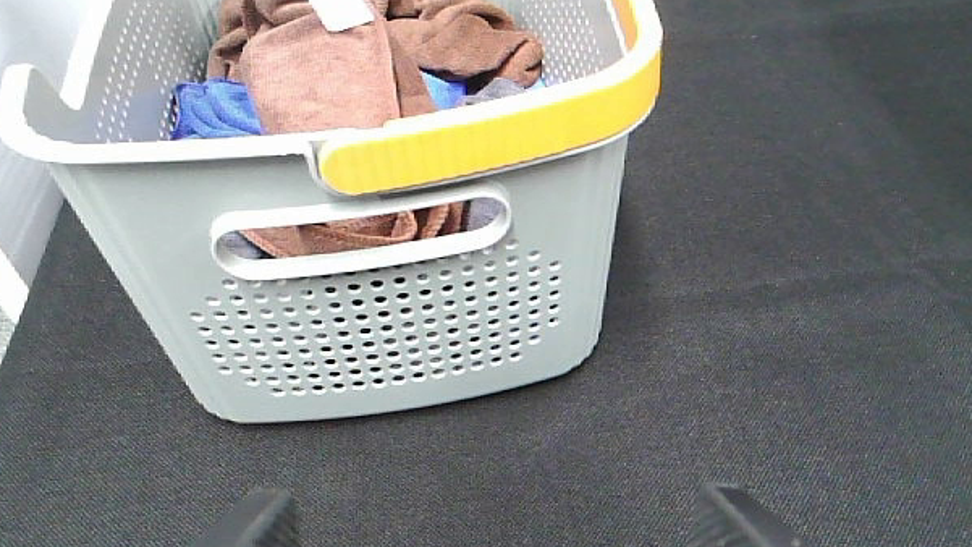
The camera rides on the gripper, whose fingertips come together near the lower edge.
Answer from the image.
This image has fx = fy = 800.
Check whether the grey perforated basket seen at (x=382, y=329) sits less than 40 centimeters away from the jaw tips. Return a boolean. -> true
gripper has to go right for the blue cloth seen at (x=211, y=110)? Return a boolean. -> false
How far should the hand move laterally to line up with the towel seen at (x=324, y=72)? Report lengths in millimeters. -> Roughly 90 millimeters left for the towel seen at (x=324, y=72).
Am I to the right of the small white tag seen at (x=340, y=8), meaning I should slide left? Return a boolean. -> true
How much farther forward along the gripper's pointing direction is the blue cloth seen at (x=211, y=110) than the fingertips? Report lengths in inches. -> Around 16.0 inches forward.
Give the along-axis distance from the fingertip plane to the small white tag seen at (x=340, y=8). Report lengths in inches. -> Looks like 16.4 inches.
